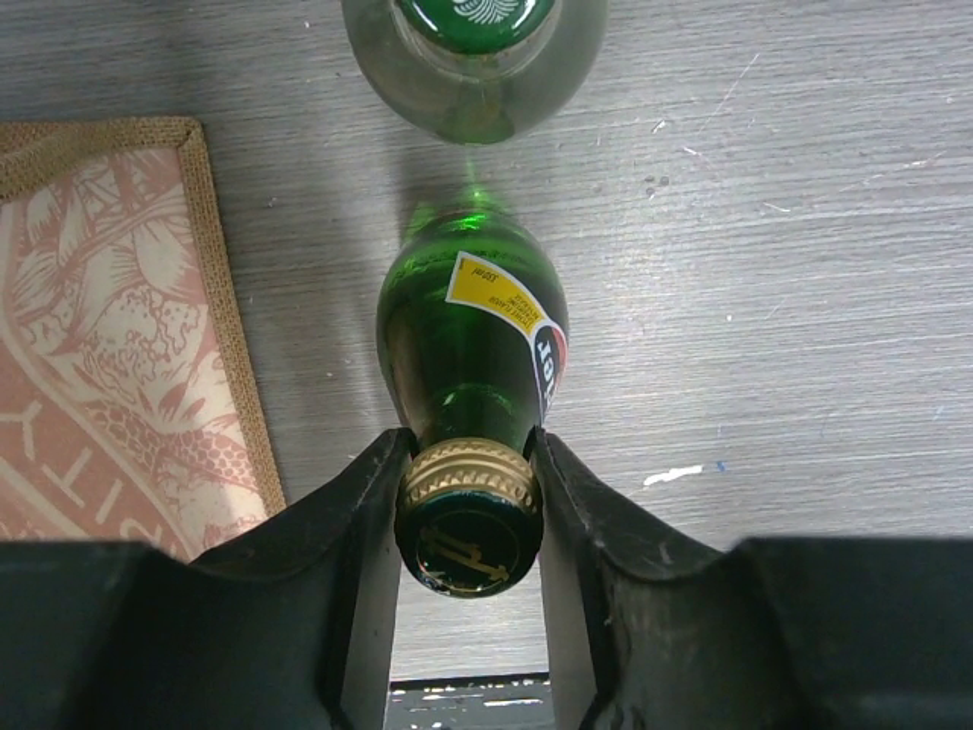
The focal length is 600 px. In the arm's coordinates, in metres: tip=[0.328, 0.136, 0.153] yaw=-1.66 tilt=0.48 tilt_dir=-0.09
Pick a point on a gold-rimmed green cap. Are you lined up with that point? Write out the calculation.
Gold-rimmed green cap: at (467, 520)
Going straight down, the gripper lands at: (469, 443)
Gap right in the image: about 0.001 m
Gap up in the image: about 0.007 m (measured parallel to the ground, though from here the point appears below the landing spot)
Image right, in the arm's axes = (cos(yaw), sin(yaw)) = (cos(-1.66), sin(-1.66)) = (-0.089, -0.996)
Image up, in the arm's axes = (-sin(yaw), cos(yaw)) = (0.996, -0.089)
Move = gap right * image right + gap up * image up = 0.001 * (-0.089, -0.996) + 0.007 * (0.996, -0.089) = (0.007, -0.002) m
Goal = tip + move = (0.328, 0.136) + (0.007, -0.002) = (0.335, 0.134) m
Length of the move = sqrt(0.007^2 + (-0.002)^2) = 0.007 m
Lined up (within 0.02 m)? 0.007 < 0.02, so yes
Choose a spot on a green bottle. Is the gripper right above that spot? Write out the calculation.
Green bottle: at (475, 72)
Going straight down, the gripper lands at: (469, 443)
Gap right in the image: about 0.003 m
Gap up in the image: about 0.083 m
Image right, in the arm's axes = (cos(yaw), sin(yaw)) = (cos(-1.66), sin(-1.66)) = (-0.089, -0.996)
Image up, in the arm's axes = (-sin(yaw), cos(yaw)) = (0.996, -0.089)
Move = gap right * image right + gap up * image up = 0.003 * (-0.089, -0.996) + 0.083 * (0.996, -0.089) = (0.082, -0.010) m
Goal = tip + move = (0.328, 0.136) + (0.082, -0.010) = (0.410, 0.126) m
Length of the move = sqrt(0.082^2 + (-0.010)^2) = 0.083 m
Lined up (within 0.02 m)? 0.083 >= 0.02, so no
